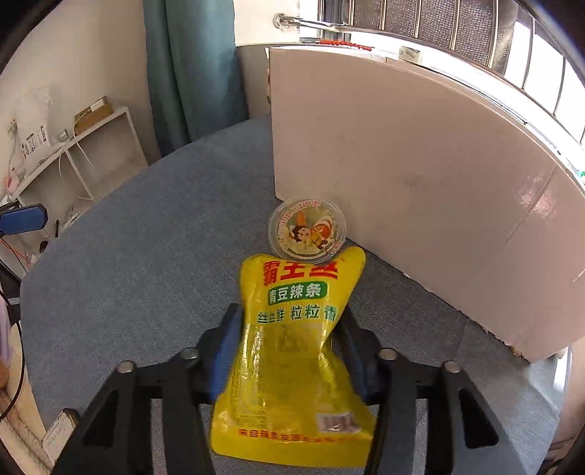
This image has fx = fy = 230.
yellow pouch pixel ... 291,352
farther one between pixel 364,271 and the box at 420,175 ... Pixel 364,271.
